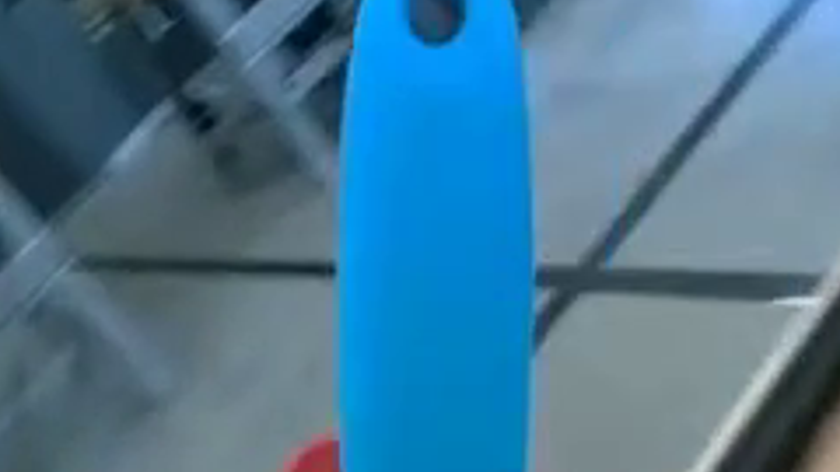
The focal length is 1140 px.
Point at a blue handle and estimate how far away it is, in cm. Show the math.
Pixel: (428, 267)
Opposite edges: (341, 458), (526, 458)
Size in the image = 526 - 341 = 185 px
Actual size ≈ 1.5 cm
Depth = focal length × actual size / size in the image = 1140 × 1.5 / 185 = 9.2 cm
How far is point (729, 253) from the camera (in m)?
2.221
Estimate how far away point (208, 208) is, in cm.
436.9
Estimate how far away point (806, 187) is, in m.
2.239
